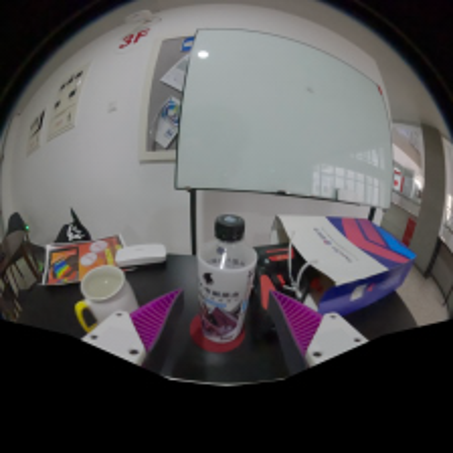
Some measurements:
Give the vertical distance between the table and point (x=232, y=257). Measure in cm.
16.2cm

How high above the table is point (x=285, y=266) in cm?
4.8cm

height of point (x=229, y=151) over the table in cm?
26.6cm

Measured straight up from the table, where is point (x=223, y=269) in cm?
15.3cm

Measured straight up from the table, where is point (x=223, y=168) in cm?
19.7cm

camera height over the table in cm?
25.6cm

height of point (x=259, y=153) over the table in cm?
27.1cm

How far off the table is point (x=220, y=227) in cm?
18.9cm

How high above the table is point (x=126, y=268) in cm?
0.0cm

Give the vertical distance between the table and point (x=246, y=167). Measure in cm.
21.1cm

